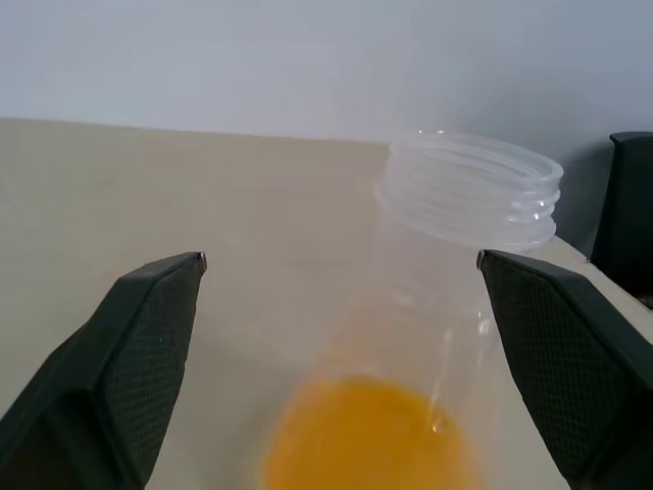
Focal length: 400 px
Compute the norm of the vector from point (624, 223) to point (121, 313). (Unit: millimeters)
roughly 954 mm
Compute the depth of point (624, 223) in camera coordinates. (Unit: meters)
roughly 0.780 m
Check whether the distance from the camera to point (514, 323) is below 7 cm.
no
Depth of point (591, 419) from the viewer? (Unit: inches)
roughly 2.4 in
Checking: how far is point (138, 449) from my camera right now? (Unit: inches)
roughly 2.5 in
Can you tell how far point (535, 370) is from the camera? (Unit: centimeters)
roughly 7.6 cm
